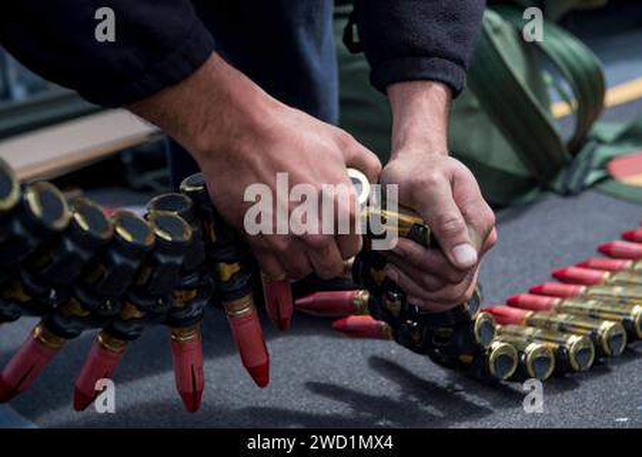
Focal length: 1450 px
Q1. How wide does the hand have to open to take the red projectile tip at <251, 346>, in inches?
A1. I'd say 0.9 in.

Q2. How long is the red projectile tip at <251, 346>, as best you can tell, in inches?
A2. I'd guess 2.4 in.

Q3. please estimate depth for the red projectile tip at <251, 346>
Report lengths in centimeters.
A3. Roughly 118.5 cm.

